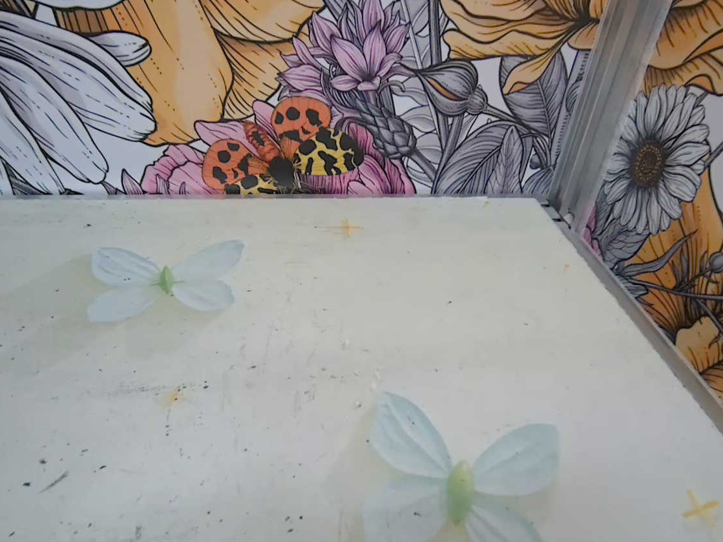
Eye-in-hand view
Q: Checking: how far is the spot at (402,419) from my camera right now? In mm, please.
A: roughly 231 mm
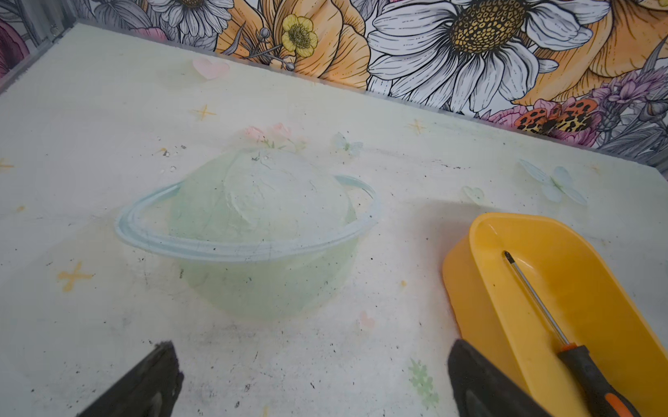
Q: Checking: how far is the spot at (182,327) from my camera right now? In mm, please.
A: roughly 218 mm
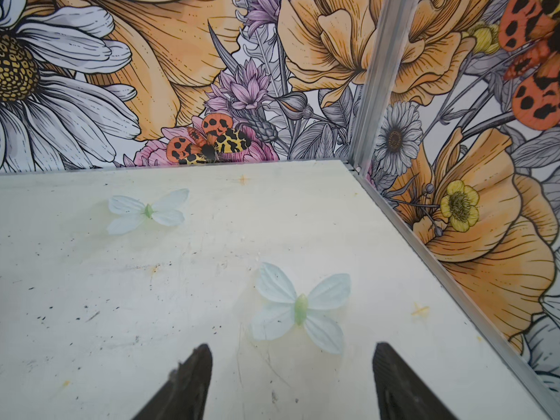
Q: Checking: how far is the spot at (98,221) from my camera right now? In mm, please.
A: roughly 310 mm
